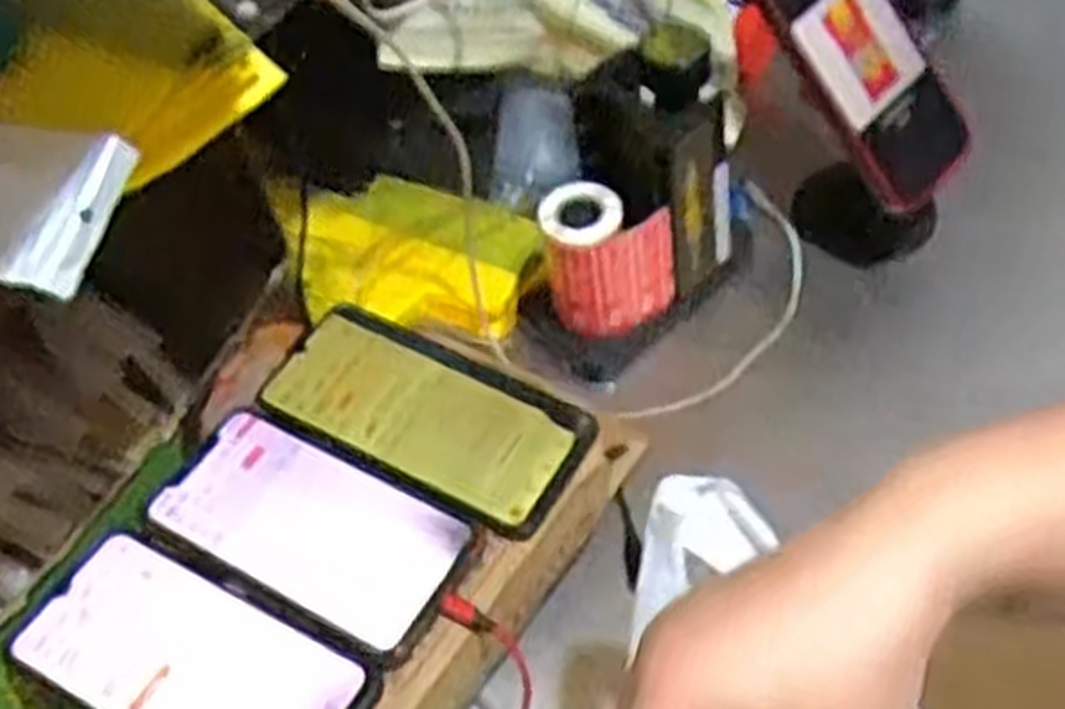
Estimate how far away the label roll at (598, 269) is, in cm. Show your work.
Edges: (594, 182), (595, 339)
Physical span across the view: about 9.3 cm
Span in the image = sqrt((595 - 594)^2 + (339 - 182)^2) = 157 px
Focal length: about 1230 px
Distance from the camera = focal length * physical span / span in the image = 1230 * 9.3 / 157 = 72.9 cm
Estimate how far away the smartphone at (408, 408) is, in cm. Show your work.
Edges: (294, 350), (567, 486)
Physical span across the view: about 15.4 cm
Span in the image = sqrt((567 - 294)^2 + (486 - 350)^2) = 305 px
Distance from the camera = focal length * physical span / span in the image = 1230 * 15.4 / 305 = 62.1 cm
